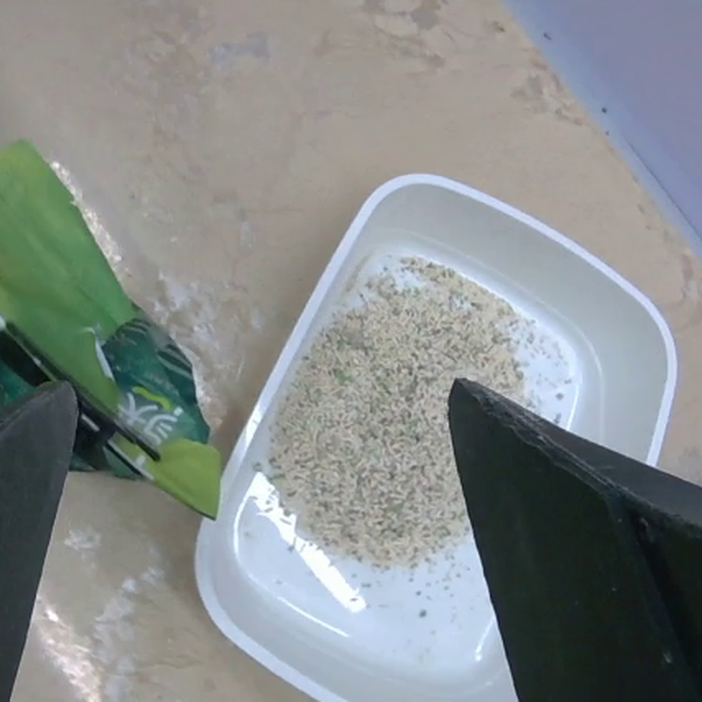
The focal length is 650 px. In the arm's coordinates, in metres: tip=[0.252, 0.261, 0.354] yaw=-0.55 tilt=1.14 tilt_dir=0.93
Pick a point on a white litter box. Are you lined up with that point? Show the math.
White litter box: at (349, 640)
Spot straight below the gripper: (169, 457)
Offset right in the picture ≈ 0.134 m
Offset up in the picture ≈ -0.129 m
Picture right, in the arm's axes = (cos(yaw), sin(yaw)) = (cos(-0.55), sin(-0.55)) = (0.853, -0.523)
Picture up, in the arm's axes = (-sin(yaw), cos(yaw)) = (0.523, 0.853)
Move = offset right × picture right + offset up × picture up = 0.134 × (0.853, -0.523) + (-0.129) × (0.523, 0.853) = (0.047, -0.180) m
Target = tip + move = (0.252, 0.261) + (0.047, -0.180) = (0.299, 0.081) m
Distance to move = √(0.047² + (-0.180)²) = 0.186 m
Lined up (within 0.02 m)? 0.186 ≥ 0.02, so no
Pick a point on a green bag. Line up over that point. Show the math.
Green bag: at (53, 295)
Spot straight below the gripper: (169, 457)
Offset right in the picture ≈ -0.071 m
Offset up in the picture ≈ 0.073 m
Picture right, in the arm's axes = (cos(yaw), sin(yaw)) = (cos(-0.55), sin(-0.55)) = (0.853, -0.523)
Picture up, in the arm's axes = (-sin(yaw), cos(yaw)) = (0.523, 0.853)
Move = offset right × picture right + offset up × picture up = -0.071 × (0.853, -0.523) + 0.073 × (0.523, 0.853) = (-0.022, 0.099) m
Target = tip + move = (0.252, 0.261) + (-0.022, 0.099) = (0.230, 0.360) m
Distance to move = √((-0.022)² + 0.099²) = 0.101 m
Lined up to begin with (within 0.02 m)? 0.101 ≥ 0.02, so no
